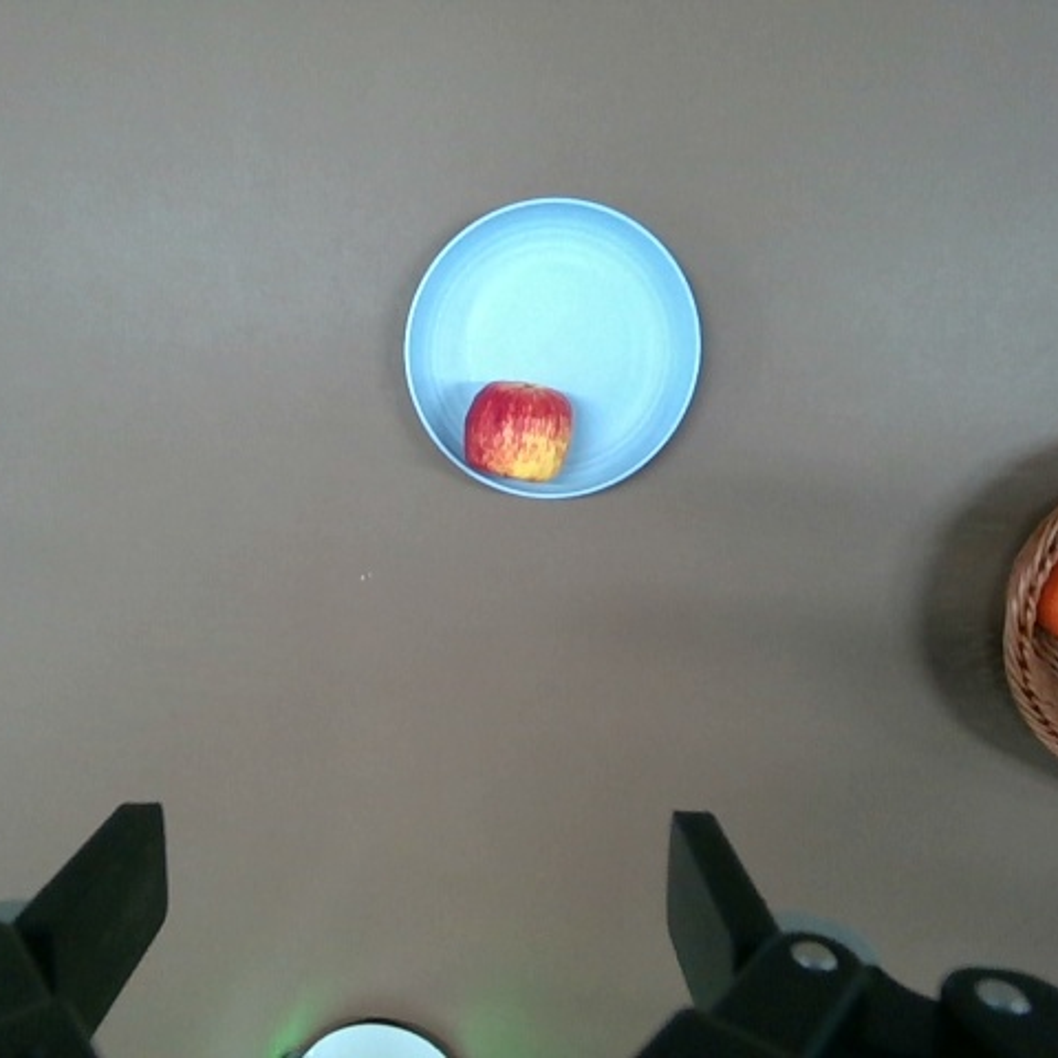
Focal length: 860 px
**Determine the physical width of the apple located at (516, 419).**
0.069m

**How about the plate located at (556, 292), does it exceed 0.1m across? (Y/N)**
Y

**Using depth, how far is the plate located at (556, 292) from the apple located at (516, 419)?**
0.105m

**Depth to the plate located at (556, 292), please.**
0.585m

